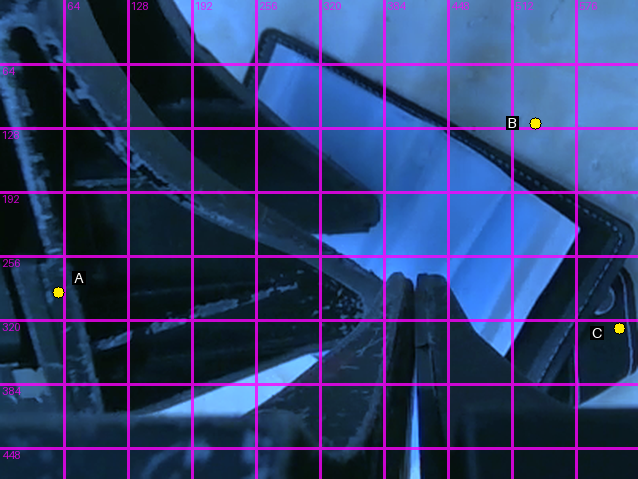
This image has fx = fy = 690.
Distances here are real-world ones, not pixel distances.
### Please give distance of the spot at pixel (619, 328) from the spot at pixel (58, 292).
151 mm

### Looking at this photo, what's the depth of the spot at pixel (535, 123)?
218 mm

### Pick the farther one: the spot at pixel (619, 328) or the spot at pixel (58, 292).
the spot at pixel (619, 328)

